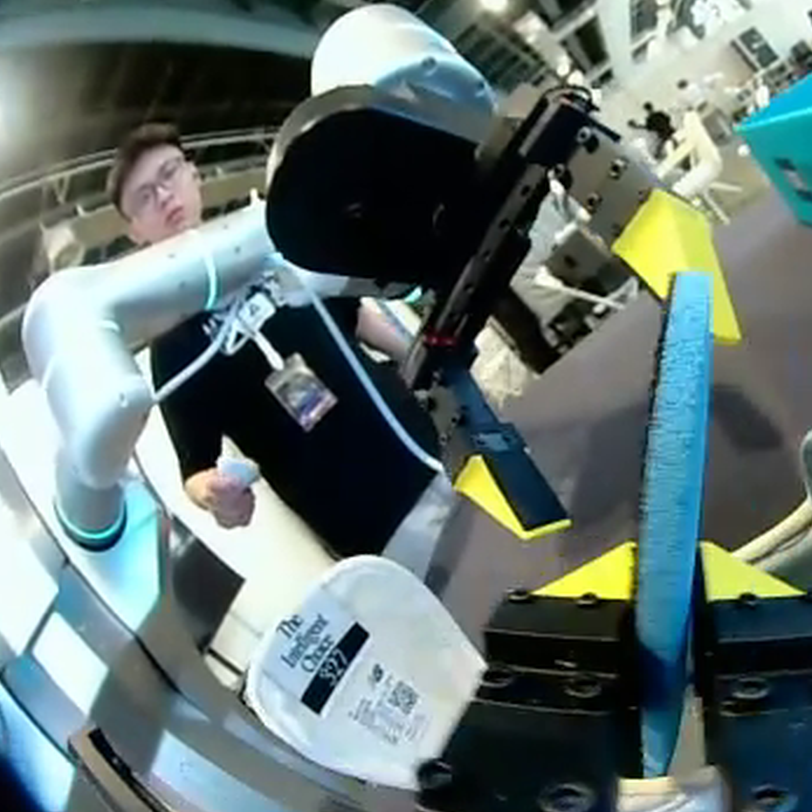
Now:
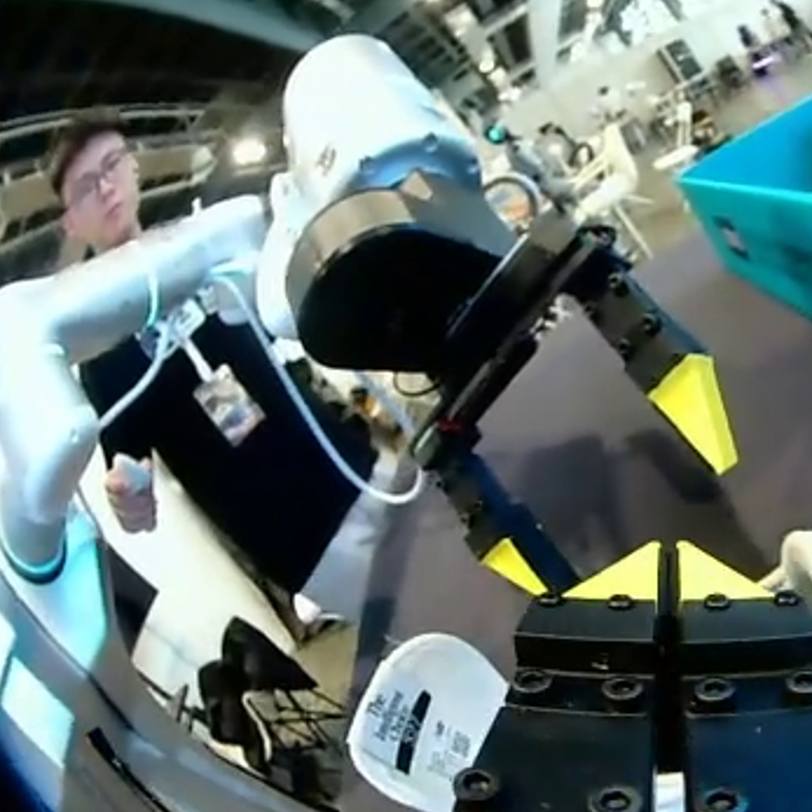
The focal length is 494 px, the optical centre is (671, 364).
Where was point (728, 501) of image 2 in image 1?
[787, 446]
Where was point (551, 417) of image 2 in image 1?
[618, 385]
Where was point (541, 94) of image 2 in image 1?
[622, 93]
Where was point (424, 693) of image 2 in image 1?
[359, 628]
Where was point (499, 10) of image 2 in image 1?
[568, 15]
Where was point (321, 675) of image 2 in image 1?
hidden
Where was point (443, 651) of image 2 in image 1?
[386, 579]
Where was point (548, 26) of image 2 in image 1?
[620, 27]
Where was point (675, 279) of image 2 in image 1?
[749, 238]
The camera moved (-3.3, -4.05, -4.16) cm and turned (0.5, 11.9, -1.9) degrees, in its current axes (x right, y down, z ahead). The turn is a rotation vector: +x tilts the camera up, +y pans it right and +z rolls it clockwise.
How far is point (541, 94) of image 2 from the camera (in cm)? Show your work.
In image 1: (622, 93)
Lens distortion: too large to triangulate
Estimated depth ≈ 622.3 cm
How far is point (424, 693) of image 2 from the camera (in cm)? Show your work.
In image 1: (359, 628)
Lens distortion: too large to triangulate
Estimated depth ≈ 13.4 cm
